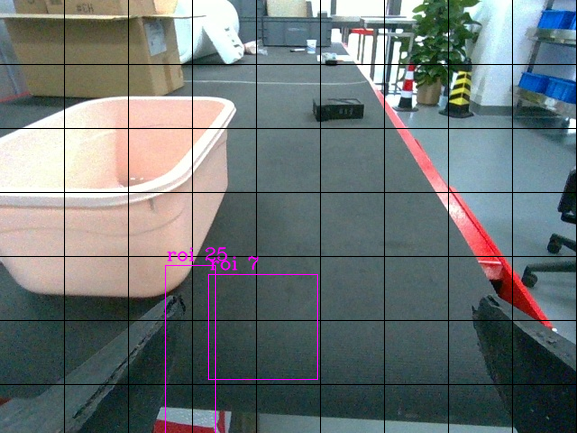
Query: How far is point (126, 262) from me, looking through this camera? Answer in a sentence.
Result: Measured from the camera, point (126, 262) is 347 mm away.
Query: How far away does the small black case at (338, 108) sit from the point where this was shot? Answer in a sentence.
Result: In camera coordinates, the small black case at (338, 108) has a depth of 1008 mm.
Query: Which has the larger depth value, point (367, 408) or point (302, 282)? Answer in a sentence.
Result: Out of point (367, 408) and point (302, 282), the one further from the camera is point (302, 282).
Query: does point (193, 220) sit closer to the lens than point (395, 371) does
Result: No.
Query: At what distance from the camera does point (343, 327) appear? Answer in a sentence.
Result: The distance between the lens and point (343, 327) is 357 mm.
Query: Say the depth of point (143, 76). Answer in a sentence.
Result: Seen from the camera, point (143, 76) lies at a depth of 1179 mm.
